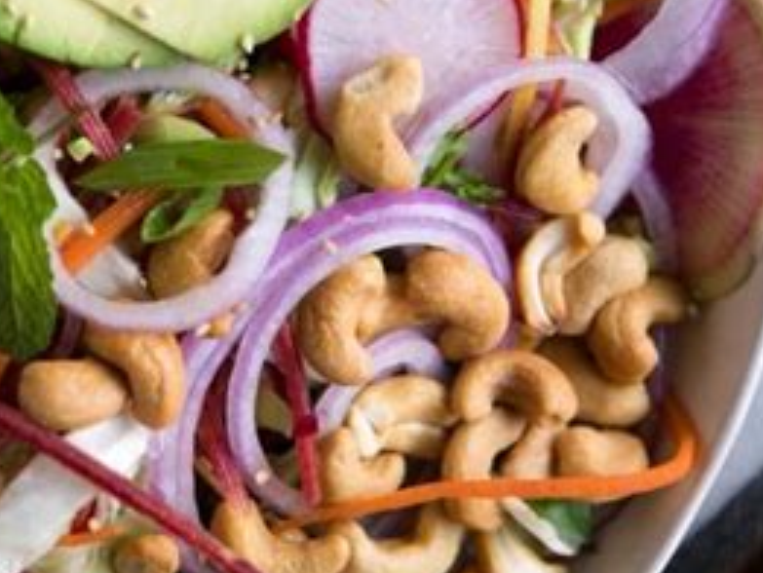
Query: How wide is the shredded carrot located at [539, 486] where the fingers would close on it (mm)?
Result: My estimate is 3 mm.
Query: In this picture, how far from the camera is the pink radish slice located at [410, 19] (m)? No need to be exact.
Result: About 0.68 m from the camera.
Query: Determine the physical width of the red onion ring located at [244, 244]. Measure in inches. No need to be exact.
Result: 2 in or so.
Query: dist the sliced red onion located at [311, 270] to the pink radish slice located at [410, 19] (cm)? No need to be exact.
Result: roughly 5 cm
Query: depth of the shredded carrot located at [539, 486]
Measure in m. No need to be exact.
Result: Maybe 0.69 m.
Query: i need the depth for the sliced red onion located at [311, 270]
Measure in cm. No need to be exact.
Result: 68 cm.
